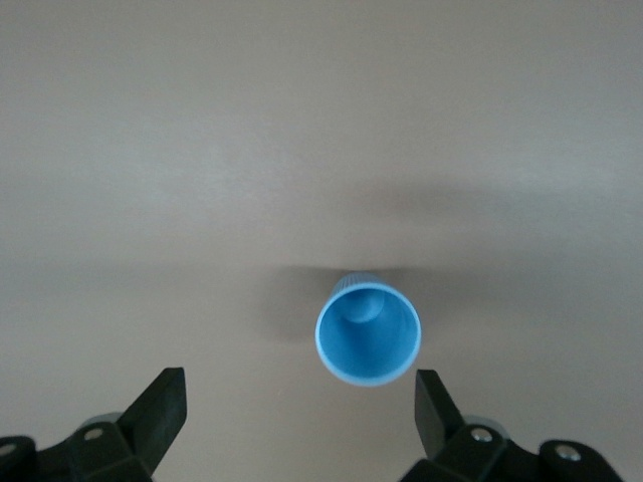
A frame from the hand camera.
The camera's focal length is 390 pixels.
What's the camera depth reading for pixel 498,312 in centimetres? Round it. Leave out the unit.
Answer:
41
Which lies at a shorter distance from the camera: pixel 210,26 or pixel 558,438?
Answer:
pixel 210,26
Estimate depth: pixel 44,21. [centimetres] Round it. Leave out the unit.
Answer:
37
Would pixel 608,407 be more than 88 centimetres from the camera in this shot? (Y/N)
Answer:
N
